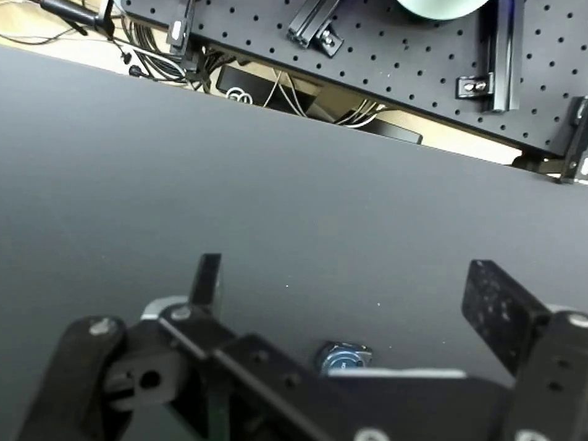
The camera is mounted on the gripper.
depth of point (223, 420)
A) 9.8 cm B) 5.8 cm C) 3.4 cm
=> A
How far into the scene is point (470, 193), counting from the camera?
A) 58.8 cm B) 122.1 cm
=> A
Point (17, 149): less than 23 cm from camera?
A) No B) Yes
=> A
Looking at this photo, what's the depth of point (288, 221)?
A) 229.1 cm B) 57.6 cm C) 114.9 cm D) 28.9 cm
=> B
